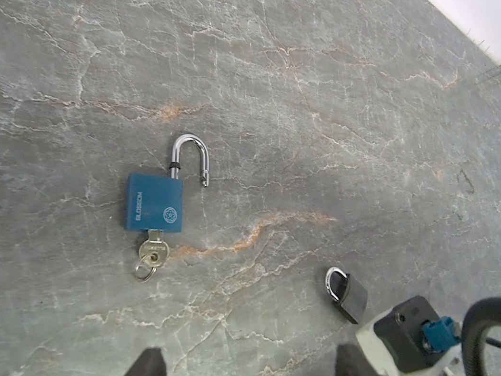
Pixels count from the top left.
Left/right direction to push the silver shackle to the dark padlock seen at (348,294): right.
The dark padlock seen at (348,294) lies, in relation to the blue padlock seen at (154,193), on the right side of it in the image.
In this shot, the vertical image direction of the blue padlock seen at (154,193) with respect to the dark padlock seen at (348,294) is up.
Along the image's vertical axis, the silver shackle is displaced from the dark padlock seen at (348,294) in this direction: up.
